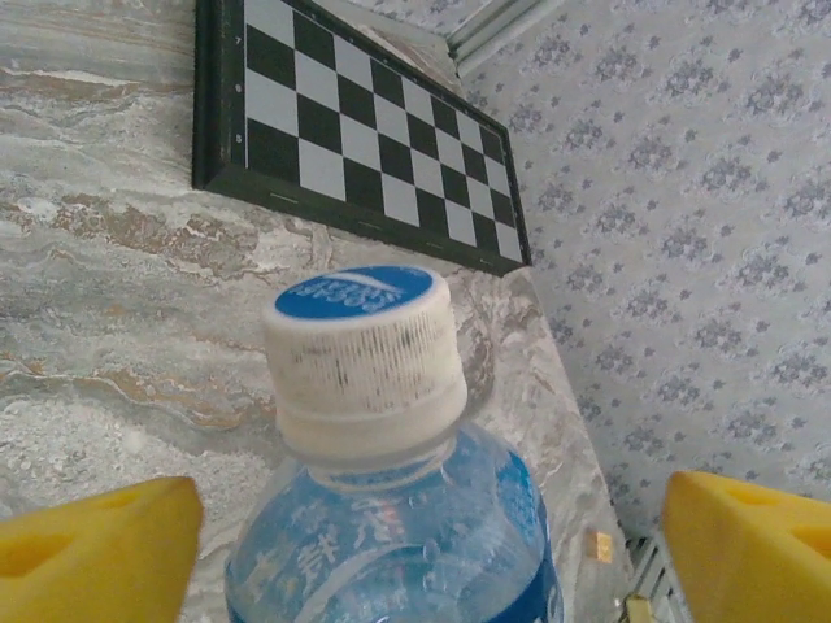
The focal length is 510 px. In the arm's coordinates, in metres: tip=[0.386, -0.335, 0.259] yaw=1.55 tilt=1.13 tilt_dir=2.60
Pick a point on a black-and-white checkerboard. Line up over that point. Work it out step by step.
Black-and-white checkerboard: pixel (364, 130)
Where the gripper would land: (74, 535)
Error right in the picture ~ 0.117 m
Error up in the picture ~ 0.310 m
Picture right, in the arm's axes = (cos(yaw), sin(yaw)) = (cos(1.55), sin(1.55)) = (0.021, 1.000)
Picture up, in the arm's axes = (-sin(yaw), cos(yaw)) = (-1.000, 0.021)
Move = error right * picture right + error up * picture up = 0.117 * (0.021, 1.000) + 0.310 * (-1.000, 0.021) = (-0.308, 0.124) m
New position = tip + move = (0.386, -0.335) + (-0.308, 0.124) = (0.078, -0.211) m
Length of the move = sqrt((-0.308)**2 + 0.124**2) = 0.332 m
Lined up to begin with (within 0.02 m)? 0.332 >= 0.02, so no
